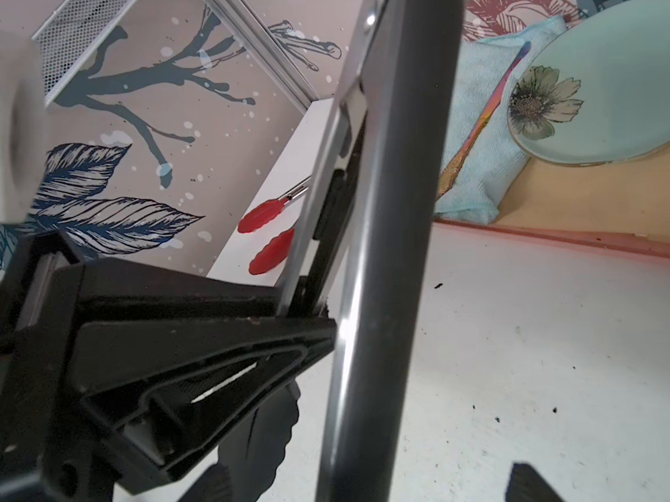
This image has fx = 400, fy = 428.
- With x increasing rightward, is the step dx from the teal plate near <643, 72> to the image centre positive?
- No.
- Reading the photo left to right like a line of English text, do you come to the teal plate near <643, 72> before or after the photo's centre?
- After.
